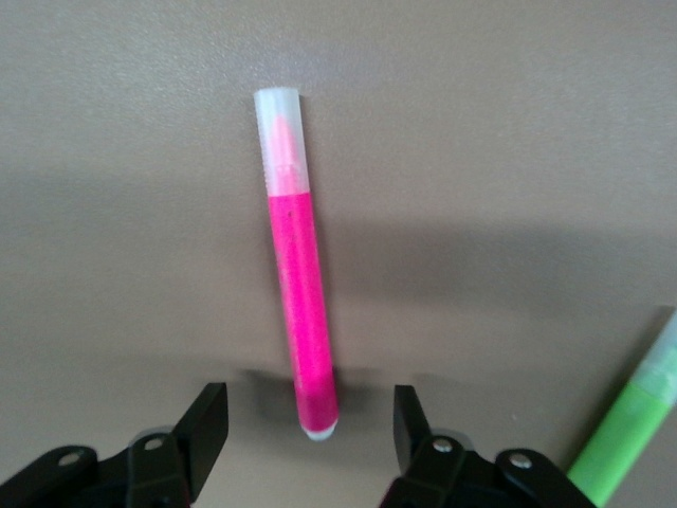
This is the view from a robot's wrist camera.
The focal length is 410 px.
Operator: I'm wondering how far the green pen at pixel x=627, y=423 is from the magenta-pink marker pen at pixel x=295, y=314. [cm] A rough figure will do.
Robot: 14 centimeters
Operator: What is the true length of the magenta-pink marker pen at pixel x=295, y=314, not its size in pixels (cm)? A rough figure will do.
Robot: 13 centimeters
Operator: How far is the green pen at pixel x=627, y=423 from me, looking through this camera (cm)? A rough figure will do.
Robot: 16 centimeters
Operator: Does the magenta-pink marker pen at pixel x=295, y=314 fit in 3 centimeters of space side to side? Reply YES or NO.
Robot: YES
